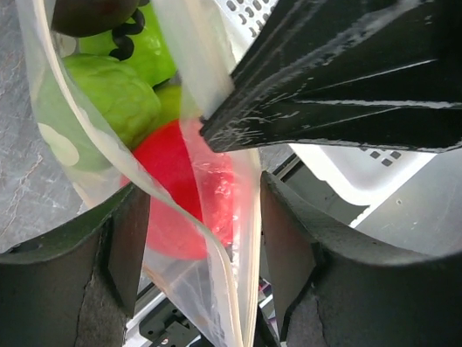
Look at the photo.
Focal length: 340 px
How far forward, along the gripper's axis, is the round bumpy green fruit @ x=127, y=101 from the tips of the jaws?

6.7 cm from the fingertips.

Is the round bumpy green fruit @ x=127, y=101 left or right of the gripper, and by how much?

My estimate is 4.7 cm left.

